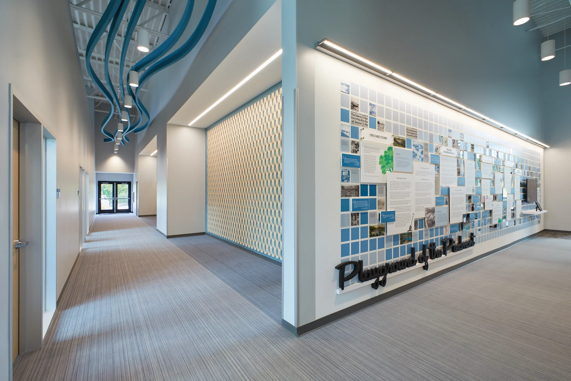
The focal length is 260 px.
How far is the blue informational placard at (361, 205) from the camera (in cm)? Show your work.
Opposite edges: (351, 204), (369, 204)
Real size ≈ 19.6 cm
Apparent size = 369 - 351 = 18 px
Distance = focal length * real size / apparent size = 260 * 19.6 / 18 = 283.1 cm
